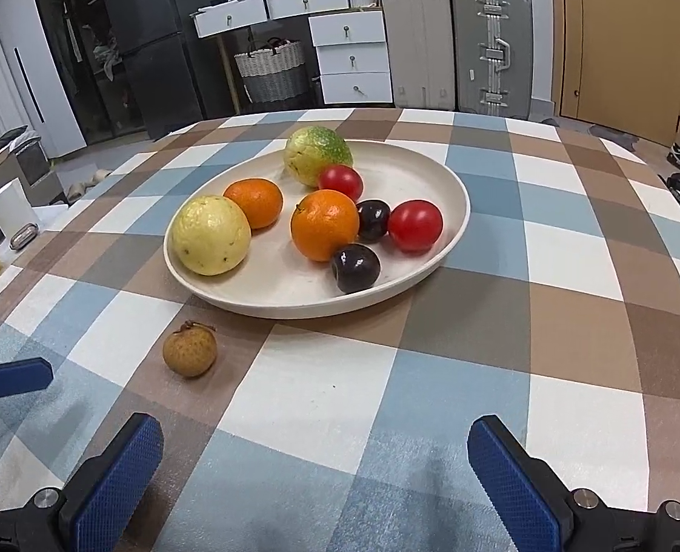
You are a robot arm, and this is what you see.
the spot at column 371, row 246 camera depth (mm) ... 226
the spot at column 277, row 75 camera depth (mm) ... 1651
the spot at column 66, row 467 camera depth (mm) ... 133
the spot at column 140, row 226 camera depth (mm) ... 303
